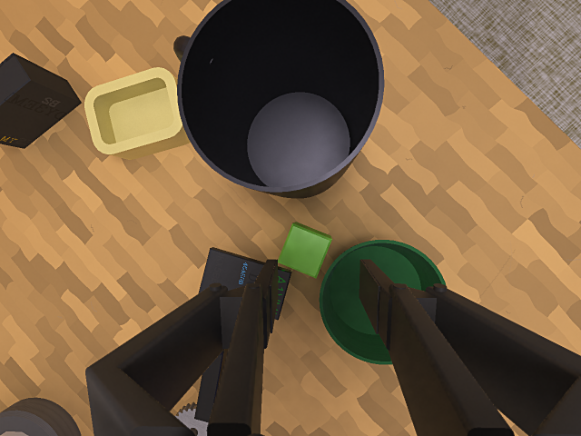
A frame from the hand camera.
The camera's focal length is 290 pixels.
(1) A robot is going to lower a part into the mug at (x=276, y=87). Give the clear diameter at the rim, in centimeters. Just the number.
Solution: 8.4
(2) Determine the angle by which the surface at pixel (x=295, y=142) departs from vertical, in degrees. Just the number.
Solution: 90
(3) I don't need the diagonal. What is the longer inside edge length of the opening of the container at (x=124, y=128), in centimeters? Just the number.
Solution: 6.2
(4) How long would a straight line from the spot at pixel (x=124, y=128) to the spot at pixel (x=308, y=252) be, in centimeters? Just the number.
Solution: 18.4
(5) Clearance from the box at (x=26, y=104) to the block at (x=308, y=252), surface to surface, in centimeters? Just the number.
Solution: 21.4
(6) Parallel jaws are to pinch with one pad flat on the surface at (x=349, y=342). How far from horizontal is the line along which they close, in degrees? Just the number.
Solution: 11
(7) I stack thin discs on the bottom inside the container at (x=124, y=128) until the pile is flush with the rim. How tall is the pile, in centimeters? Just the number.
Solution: 1.7
